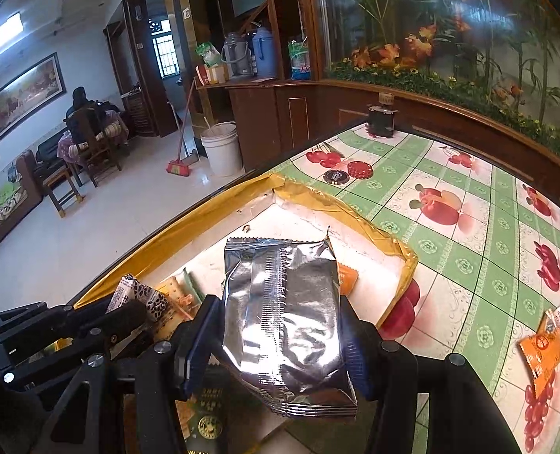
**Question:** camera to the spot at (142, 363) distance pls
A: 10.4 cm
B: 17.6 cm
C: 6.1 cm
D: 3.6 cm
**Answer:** C

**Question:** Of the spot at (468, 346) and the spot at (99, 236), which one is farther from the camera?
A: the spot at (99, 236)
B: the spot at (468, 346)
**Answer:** A

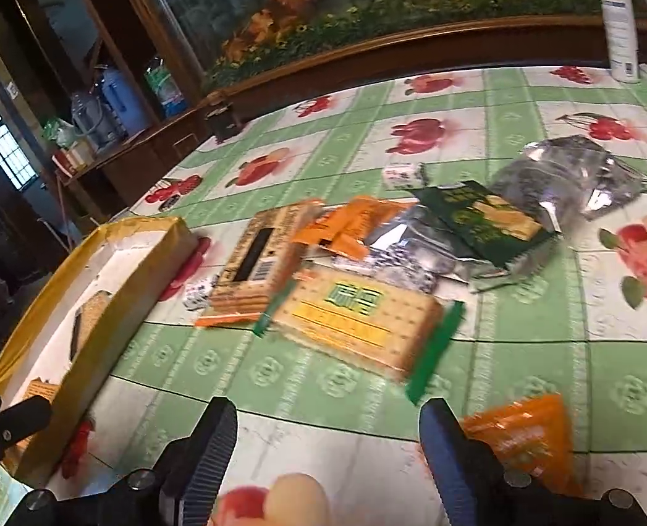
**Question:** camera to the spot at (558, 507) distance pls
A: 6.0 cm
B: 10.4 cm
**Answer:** A

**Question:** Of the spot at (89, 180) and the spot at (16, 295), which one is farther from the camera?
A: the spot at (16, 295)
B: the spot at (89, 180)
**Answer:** A

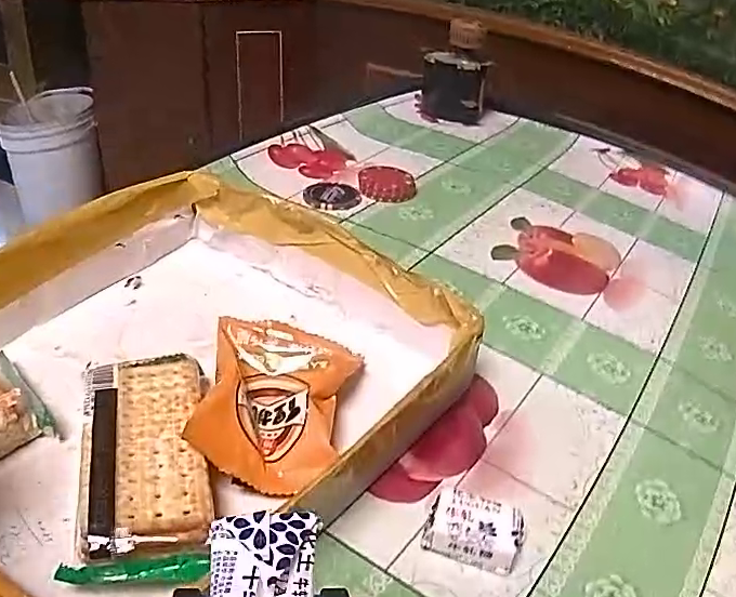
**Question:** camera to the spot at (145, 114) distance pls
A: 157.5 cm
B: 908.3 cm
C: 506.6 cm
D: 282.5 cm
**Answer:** A

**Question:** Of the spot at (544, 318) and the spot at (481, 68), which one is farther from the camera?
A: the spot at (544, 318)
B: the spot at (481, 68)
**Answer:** B

